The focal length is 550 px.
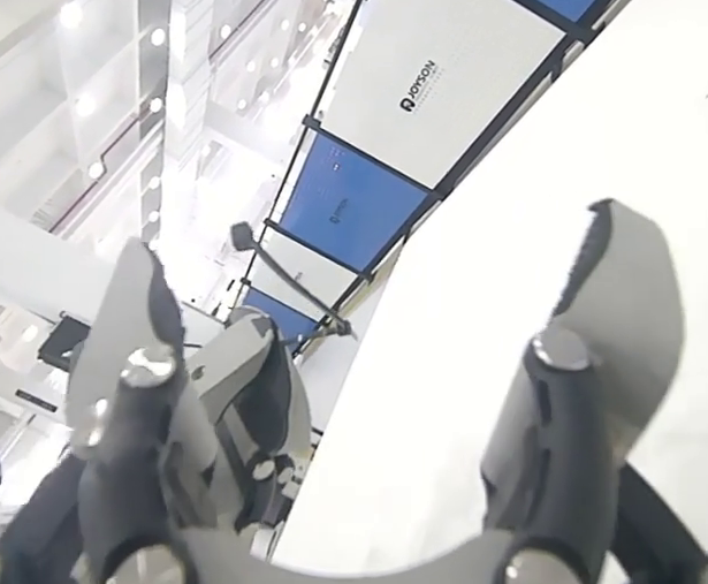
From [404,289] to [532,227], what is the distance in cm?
30.5

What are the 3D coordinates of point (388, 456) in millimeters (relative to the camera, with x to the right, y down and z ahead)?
(35, 135, 456)

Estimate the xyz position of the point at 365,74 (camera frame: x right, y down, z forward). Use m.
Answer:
(0.099, -1.258, 2.837)

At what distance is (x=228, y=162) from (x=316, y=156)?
5527 mm

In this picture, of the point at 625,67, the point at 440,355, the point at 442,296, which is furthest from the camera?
the point at 442,296

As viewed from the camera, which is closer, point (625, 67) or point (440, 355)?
point (625, 67)

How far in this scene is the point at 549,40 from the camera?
238.2 cm

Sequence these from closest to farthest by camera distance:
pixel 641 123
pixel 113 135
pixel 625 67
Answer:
1. pixel 641 123
2. pixel 625 67
3. pixel 113 135

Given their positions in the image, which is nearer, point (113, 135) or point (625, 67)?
point (625, 67)

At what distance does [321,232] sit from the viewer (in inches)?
165.82

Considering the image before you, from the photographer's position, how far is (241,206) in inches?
337.58

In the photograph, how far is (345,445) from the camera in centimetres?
59.5

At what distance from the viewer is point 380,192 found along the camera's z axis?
3.612 meters

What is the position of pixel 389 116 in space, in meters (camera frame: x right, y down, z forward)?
(0.252, -1.081, 3.045)

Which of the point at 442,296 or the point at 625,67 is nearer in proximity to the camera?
the point at 625,67

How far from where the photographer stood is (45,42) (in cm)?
649.2

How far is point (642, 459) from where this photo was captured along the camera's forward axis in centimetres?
19.9

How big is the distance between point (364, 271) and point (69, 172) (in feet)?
19.058

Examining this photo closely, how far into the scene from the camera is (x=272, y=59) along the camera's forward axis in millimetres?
8338

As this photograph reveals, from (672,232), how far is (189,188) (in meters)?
8.870

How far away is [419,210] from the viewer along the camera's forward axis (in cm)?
364.4

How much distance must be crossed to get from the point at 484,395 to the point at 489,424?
2.7cm

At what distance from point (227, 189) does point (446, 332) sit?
856.5cm
